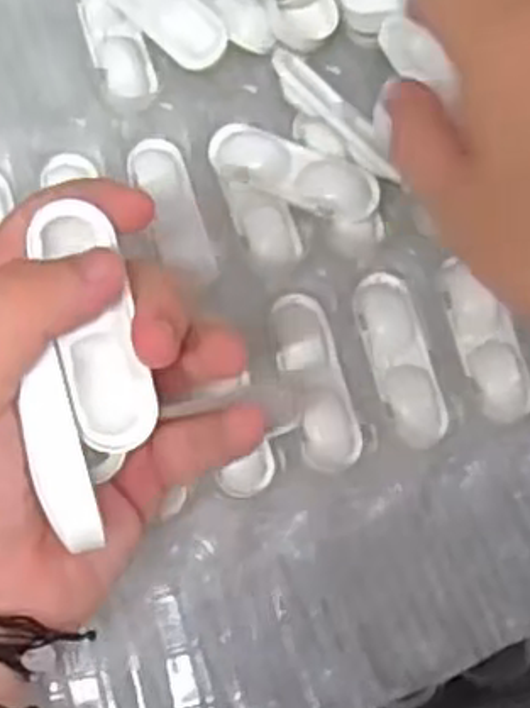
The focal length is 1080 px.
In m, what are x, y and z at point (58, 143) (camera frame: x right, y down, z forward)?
(-0.074, -0.075, 0.394)

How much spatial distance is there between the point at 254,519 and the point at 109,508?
0.066 m

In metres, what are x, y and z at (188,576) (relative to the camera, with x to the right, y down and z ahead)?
(-0.025, 0.075, 0.356)

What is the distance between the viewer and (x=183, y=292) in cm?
37.4

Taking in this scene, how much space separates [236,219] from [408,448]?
3.98 inches

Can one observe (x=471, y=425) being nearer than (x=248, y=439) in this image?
No

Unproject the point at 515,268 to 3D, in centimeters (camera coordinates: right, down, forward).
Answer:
(6.5, -2.2, 28.0)

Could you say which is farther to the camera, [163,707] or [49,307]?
[163,707]

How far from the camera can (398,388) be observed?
37.0cm

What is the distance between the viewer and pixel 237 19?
1.288ft

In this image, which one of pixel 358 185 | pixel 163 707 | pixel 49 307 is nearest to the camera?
pixel 49 307

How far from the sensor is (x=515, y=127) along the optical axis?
0.890 ft

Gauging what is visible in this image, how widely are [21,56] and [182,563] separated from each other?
192mm

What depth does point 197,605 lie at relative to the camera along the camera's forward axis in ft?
1.164

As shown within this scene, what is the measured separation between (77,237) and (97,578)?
0.095 meters

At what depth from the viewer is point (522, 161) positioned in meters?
0.272

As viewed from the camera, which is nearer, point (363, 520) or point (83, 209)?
point (83, 209)

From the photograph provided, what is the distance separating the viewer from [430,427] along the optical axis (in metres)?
0.365

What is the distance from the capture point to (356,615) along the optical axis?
352 millimetres

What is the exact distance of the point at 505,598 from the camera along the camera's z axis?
0.358m

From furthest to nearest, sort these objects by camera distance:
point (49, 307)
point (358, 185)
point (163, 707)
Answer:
point (358, 185) → point (163, 707) → point (49, 307)

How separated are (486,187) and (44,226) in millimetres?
114

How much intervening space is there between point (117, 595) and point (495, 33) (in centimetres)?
20.7
